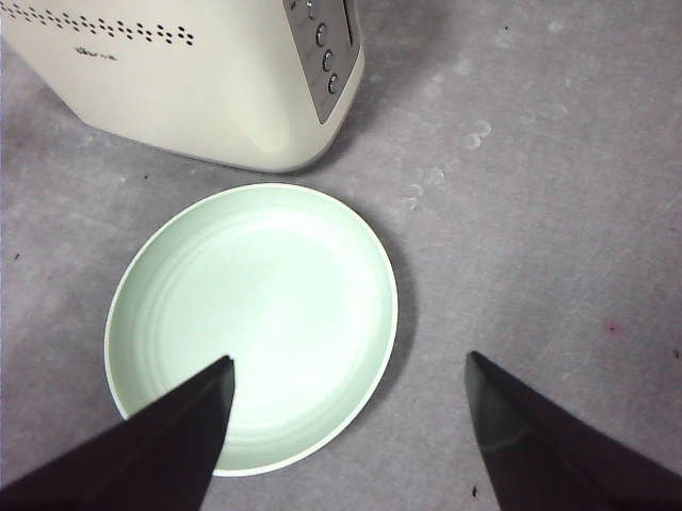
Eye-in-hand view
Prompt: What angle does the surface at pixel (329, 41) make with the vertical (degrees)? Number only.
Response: 4

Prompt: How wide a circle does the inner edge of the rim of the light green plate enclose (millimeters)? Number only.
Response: 187

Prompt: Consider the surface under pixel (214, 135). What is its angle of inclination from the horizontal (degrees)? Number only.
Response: 89

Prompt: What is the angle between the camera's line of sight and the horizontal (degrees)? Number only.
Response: 63

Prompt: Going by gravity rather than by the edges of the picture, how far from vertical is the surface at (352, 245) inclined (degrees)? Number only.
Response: 45

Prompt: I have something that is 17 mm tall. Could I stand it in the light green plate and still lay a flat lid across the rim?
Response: yep

